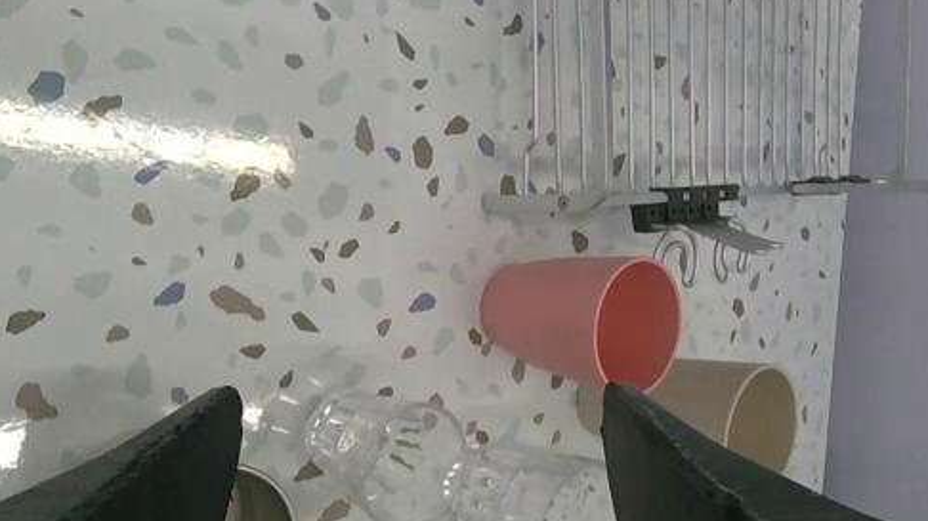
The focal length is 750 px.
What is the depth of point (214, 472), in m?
0.13
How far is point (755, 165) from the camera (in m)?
0.67
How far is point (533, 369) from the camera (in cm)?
50.9
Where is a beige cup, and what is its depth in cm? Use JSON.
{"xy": [722, 407], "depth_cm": 43.9}
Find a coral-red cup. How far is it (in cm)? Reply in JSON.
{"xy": [590, 321], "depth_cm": 38.7}
